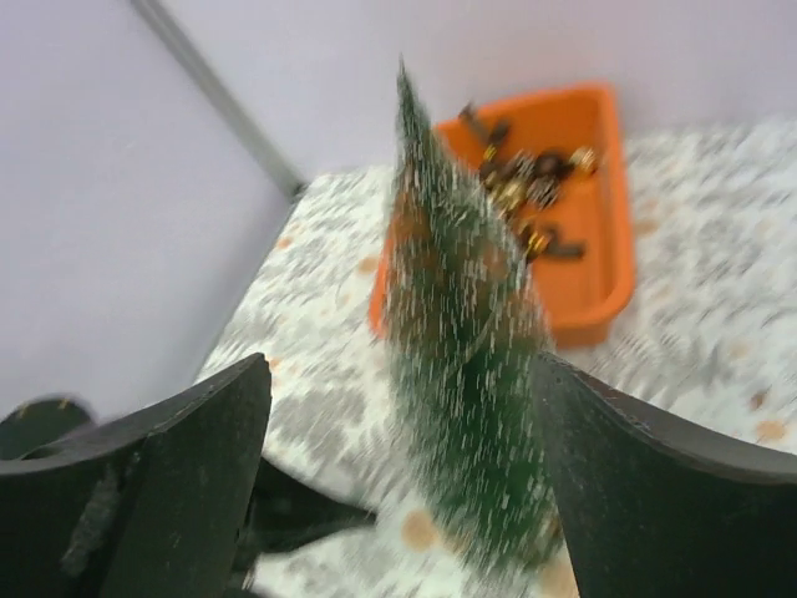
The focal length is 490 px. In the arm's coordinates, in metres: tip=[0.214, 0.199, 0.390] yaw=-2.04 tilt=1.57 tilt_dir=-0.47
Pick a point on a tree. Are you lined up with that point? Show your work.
Tree: at (463, 317)
Going straight down, the gripper lands at: (602, 584)
Gap right in the picture ≈ 0.001 m
Gap up in the picture ≈ 0.070 m
Picture right, in the arm's axes = (cos(yaw), sin(yaw)) = (cos(-2.04), sin(-2.04)) = (-0.452, -0.892)
Picture up, in the arm's axes = (-sin(yaw), cos(yaw)) = (0.892, -0.452)
Move = gap right × picture right + gap up × picture up = 0.001 × (-0.452, -0.892) + 0.070 × (0.892, -0.452) = (0.062, -0.033) m
New position = tip + move = (0.214, 0.199) + (0.062, -0.033) = (0.276, 0.166) m
Distance to move = √(0.062² + (-0.033)²) = 0.070 m
Lined up (within 0.02 m)? 0.070 ≥ 0.02, so no
